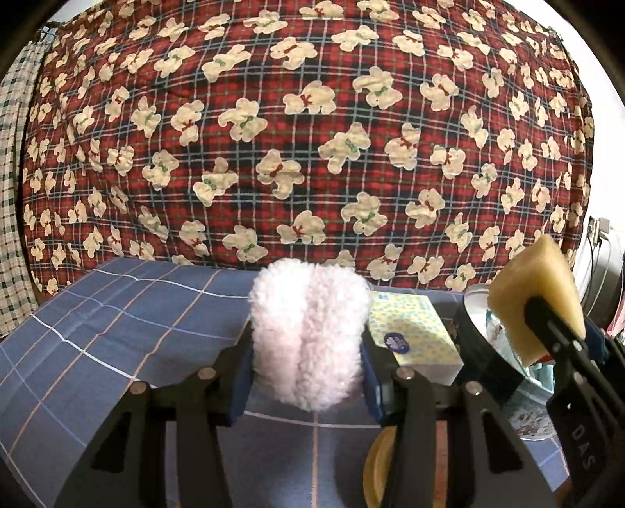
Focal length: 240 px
The physical width of the fluffy pale pink plush roll comes out to 4.8 cm.
